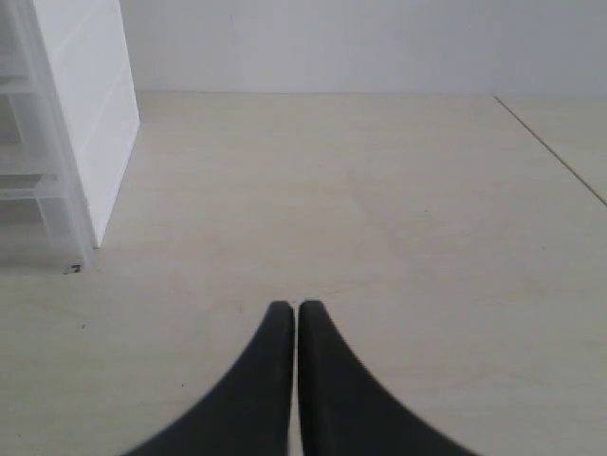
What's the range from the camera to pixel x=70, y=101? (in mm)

roughly 331 mm

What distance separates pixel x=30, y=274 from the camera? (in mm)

roughly 351 mm

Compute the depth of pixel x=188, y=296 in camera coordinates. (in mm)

roughly 342 mm

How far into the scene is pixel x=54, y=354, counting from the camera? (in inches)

roughly 11.7 in

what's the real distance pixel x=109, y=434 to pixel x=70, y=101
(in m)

roughly 0.219 m

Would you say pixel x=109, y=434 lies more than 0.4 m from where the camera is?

no

